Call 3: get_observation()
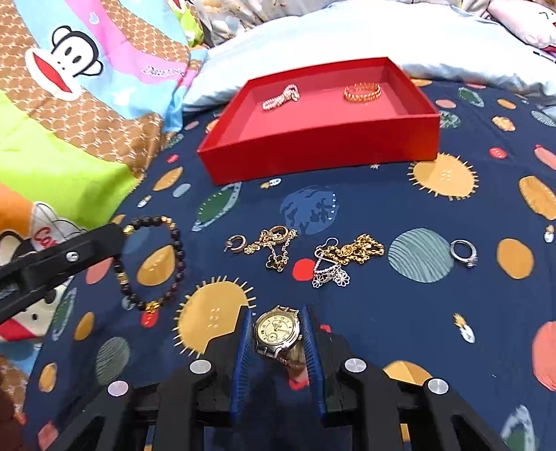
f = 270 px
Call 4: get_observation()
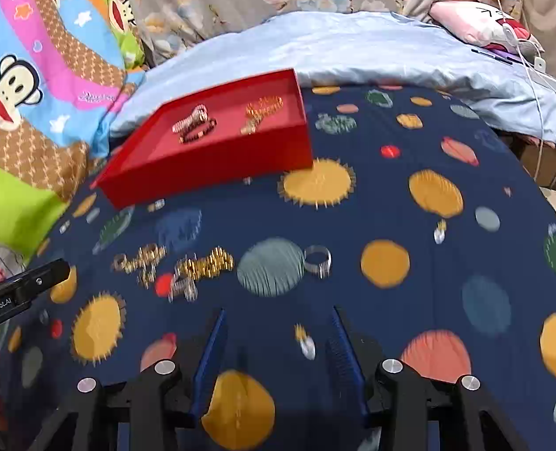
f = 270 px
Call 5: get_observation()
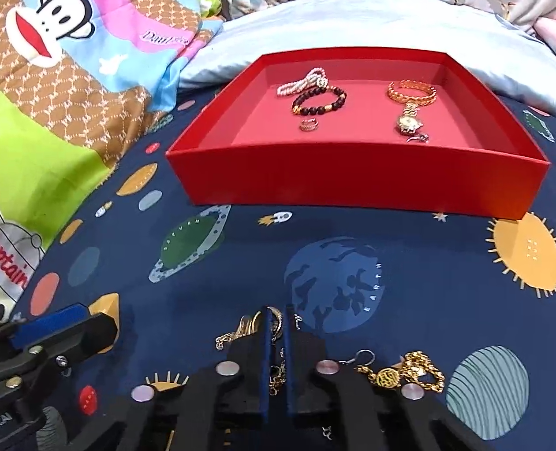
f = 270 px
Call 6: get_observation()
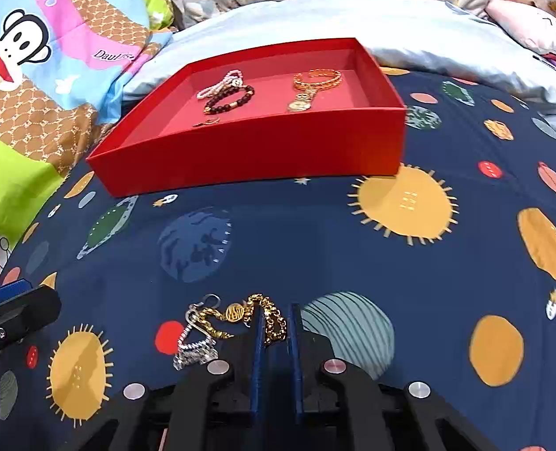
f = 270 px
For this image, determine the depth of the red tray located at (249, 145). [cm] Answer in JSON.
{"answer_cm": 17}
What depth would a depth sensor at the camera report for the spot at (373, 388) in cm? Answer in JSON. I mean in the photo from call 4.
{"answer_cm": 7}
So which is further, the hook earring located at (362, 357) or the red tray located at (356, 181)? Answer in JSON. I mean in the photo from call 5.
{"answer": "red tray"}
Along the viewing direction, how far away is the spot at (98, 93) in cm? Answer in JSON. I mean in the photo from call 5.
{"answer_cm": 34}
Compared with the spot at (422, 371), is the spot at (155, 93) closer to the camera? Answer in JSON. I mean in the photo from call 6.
{"answer": false}
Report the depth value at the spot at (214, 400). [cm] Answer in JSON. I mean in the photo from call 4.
{"answer_cm": 13}
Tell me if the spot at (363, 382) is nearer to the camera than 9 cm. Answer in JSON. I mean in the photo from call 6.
{"answer": true}
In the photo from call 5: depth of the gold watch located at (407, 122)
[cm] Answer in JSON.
{"answer_cm": 21}
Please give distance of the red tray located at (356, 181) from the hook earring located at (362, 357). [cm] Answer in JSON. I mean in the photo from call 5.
{"answer_cm": 9}
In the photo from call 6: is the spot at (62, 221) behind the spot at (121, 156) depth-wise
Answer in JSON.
{"answer": true}
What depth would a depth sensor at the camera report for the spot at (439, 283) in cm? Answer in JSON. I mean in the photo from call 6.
{"answer_cm": 12}
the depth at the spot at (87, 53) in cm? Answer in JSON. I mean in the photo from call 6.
{"answer_cm": 42}
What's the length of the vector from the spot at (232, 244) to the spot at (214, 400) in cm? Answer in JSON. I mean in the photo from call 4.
{"answer_cm": 12}
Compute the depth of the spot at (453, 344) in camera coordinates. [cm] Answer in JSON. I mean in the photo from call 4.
{"answer_cm": 13}
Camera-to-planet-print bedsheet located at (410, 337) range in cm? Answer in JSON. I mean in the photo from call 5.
{"answer_cm": 11}
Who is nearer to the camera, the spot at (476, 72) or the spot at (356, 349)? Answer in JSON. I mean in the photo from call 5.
{"answer": "spot at (356, 349)"}
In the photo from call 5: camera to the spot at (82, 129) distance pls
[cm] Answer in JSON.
{"answer_cm": 29}
